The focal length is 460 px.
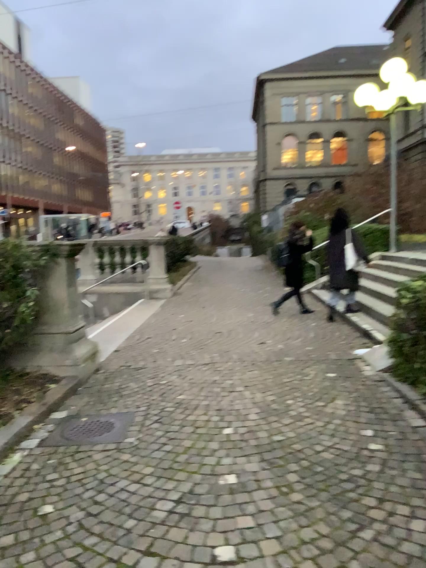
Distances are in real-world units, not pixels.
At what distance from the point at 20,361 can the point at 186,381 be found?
1.74 meters

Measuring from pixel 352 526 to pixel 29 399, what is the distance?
3059 mm

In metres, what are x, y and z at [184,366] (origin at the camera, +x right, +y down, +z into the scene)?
(-0.30, 0.95, 4.98)

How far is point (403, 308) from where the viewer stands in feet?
14.8

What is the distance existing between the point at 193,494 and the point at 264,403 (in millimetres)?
1445

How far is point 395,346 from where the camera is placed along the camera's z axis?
4.38 m

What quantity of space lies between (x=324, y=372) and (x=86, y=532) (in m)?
2.98

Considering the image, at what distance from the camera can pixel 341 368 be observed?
480 centimetres

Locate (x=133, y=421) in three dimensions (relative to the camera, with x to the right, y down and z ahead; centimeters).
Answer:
(-62, 113, 364)

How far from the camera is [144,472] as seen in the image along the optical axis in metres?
2.87

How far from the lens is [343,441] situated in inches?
123

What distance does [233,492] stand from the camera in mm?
2594

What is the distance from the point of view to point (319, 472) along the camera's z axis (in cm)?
275

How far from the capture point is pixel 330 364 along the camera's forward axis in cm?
498

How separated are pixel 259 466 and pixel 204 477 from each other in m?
0.36

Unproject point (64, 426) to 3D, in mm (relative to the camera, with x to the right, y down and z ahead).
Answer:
(-1153, 1157, 3623)

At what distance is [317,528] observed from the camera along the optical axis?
2213 millimetres
